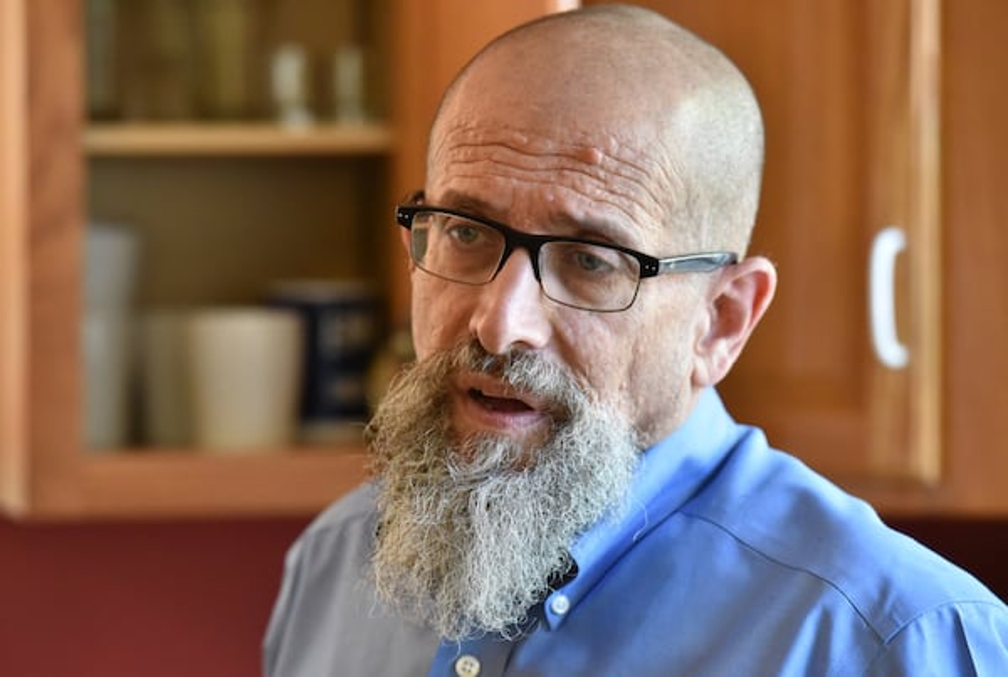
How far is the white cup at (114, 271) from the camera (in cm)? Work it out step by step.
Edges: (110, 223), (108, 308)
Actual size ≈ 5.2 cm
Size in pixels = sqrt((110 - 108)^2 + (308 - 223)^2) = 85 px
Focal length ≈ 4350 px
Depth = focal length * actual size / size in pixels = 4350 * 5.2 / 85 = 266.1 cm
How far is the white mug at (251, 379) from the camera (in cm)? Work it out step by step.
Edges: (242, 307), (242, 451)
Actual size ≈ 8.9 cm
Size in pixels = 451 - 307 = 144 px
Depth = focal length * actual size / size in pixels = 4350 * 8.9 / 144 = 268.9 cm
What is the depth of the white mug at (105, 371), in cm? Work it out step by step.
Edges: (105, 309), (105, 450)
Actual size ≈ 8.5 cm
Size in pixels = 450 - 309 = 141 px
Depth = focal length * actual size / size in pixels = 4350 * 8.5 / 141 = 262.2 cm
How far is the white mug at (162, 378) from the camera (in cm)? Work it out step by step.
Edges: (162, 309), (167, 447)
Actual size ≈ 8.5 cm
Size in pixels = sqrt((167 - 162)^2 + (447 - 309)^2) = 138 px
Depth = focal length * actual size / size in pixels = 4350 * 8.5 / 138 = 267.9 cm
